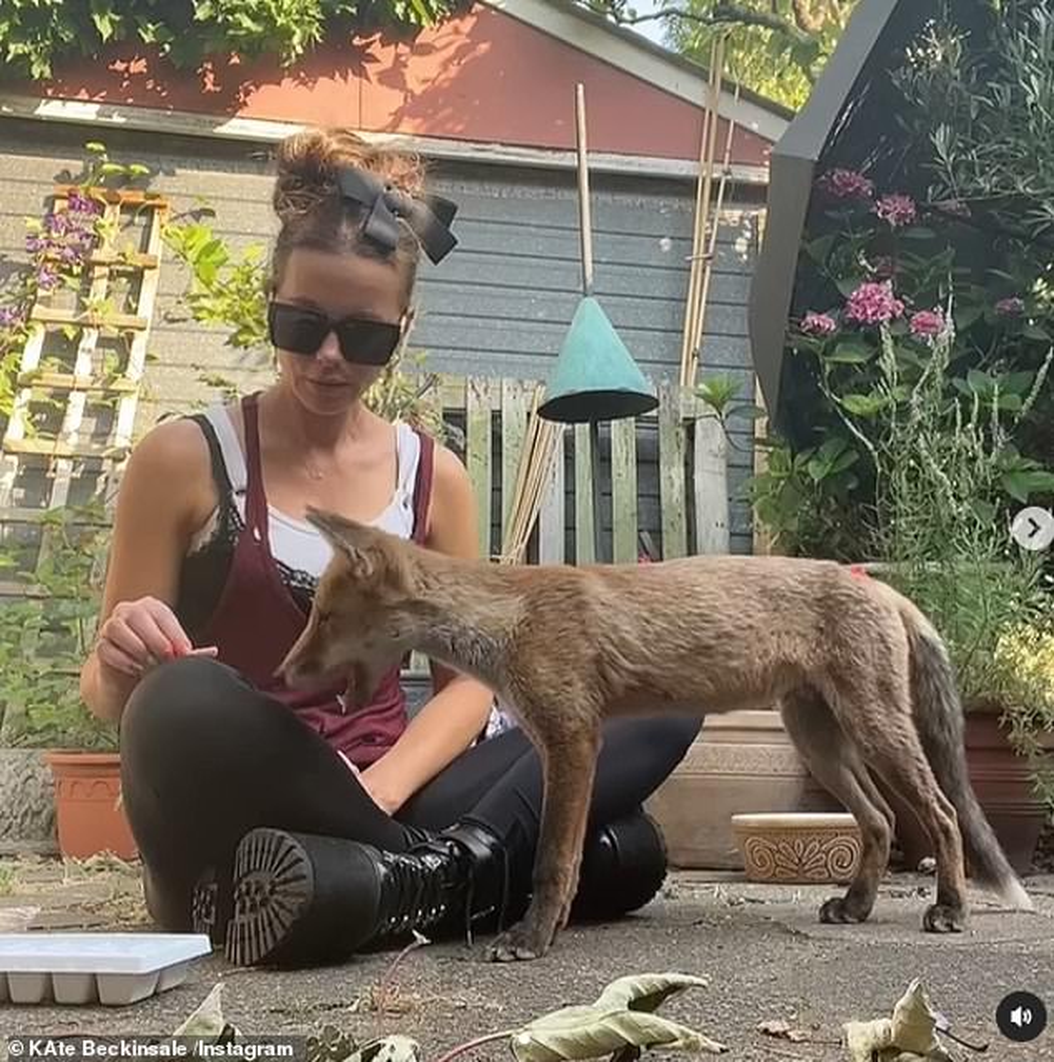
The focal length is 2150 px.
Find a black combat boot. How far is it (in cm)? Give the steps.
Location: (351, 893)
Endpoints: (198, 913), (504, 873)
Span in the image = √((504 − 198)² + (913 − 873)²) = 309 px
True span ≈ 32.3 cm
Distance = focal length × true span ÷ span in the image = 2150 × 32.3 ÷ 309 = 224.7 cm
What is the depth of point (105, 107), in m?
2.051
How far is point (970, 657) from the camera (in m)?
2.722
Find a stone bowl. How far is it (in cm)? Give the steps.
Location: (798, 846)
Endpoints: (737, 843), (861, 850)
Span in the image = √((861 − 737)² + (850 − 843)²) = 124 px
True span ≈ 15.9 cm
Distance = focal length × true span ÷ span in the image = 2150 × 15.9 ÷ 124 = 275.7 cm
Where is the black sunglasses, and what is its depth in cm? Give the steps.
Location: (320, 326)
Endpoints: (268, 323), (398, 344)
Span in the image = √((398 − 268)² + (344 − 323)²) = 132 px
True span ≈ 13.5 cm
Distance = focal length × true span ÷ span in the image = 2150 × 13.5 ÷ 132 = 219.9 cm
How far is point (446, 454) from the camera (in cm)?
236.3
